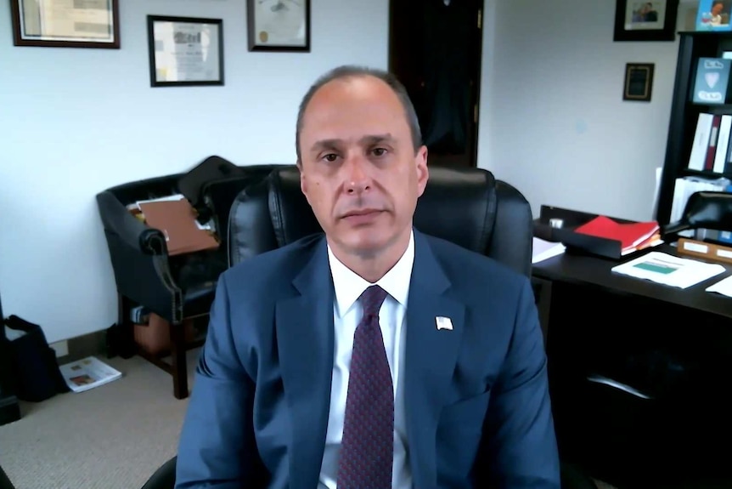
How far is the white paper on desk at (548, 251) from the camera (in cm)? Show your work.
Endpoints: (532, 249), (565, 249)
Physical span ~ 11.1 cm
Span in pixels = 565 - 532 = 33 px
Focal length ~ 670 px
Distance from the camera = focal length * physical span / span in pixels = 670 * 11.1 / 33 = 225.4 cm
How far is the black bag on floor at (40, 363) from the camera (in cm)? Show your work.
Endpoints: (12, 314), (45, 399)
Physical span ~ 38.7 cm
Span in pixels = sqrt((45 - 12)**2 + (399 - 314)**2) = 91 px
Distance from the camera = focal length * physical span / span in pixels = 670 * 38.7 / 91 = 284.9 cm
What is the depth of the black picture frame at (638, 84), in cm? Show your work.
Endpoints: (638, 63), (638, 101)
Physical span ~ 24.1 cm
Span in pixels = 101 - 63 = 38 px
Distance from the camera = focal length * physical span / span in pixels = 670 * 24.1 / 38 = 424.9 cm
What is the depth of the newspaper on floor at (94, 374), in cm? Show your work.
Endpoints: (68, 387), (118, 370)
Physical span ~ 24.6 cm
Span in pixels = sqrt((118 - 68)**2 + (387 - 370)**2) = 53 px
Distance from the camera = focal length * physical span / span in pixels = 670 * 24.6 / 53 = 311.0 cm
